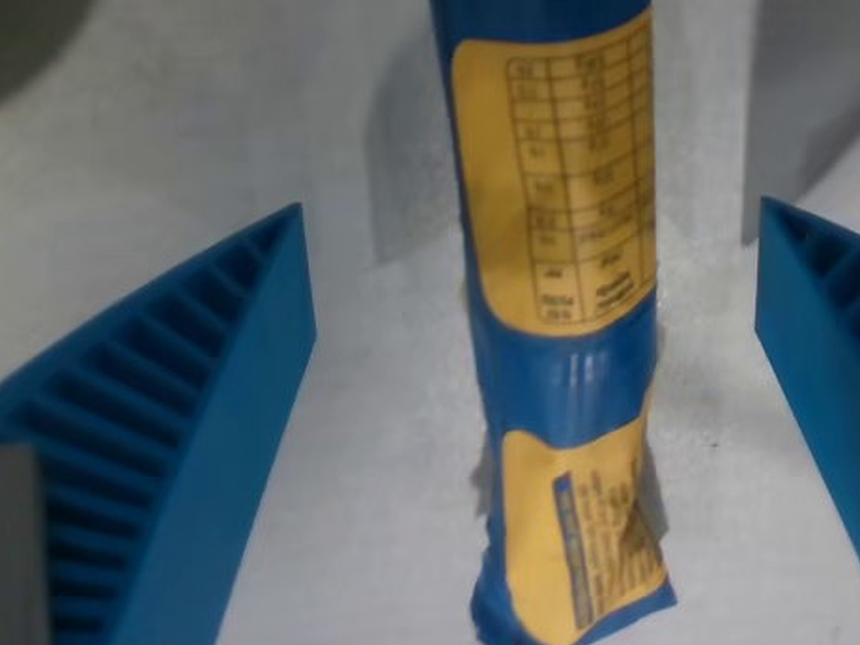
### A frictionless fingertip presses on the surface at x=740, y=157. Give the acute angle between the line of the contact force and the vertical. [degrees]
0

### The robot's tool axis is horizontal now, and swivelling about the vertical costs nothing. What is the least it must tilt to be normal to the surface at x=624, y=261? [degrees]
47

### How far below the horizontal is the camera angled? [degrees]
61

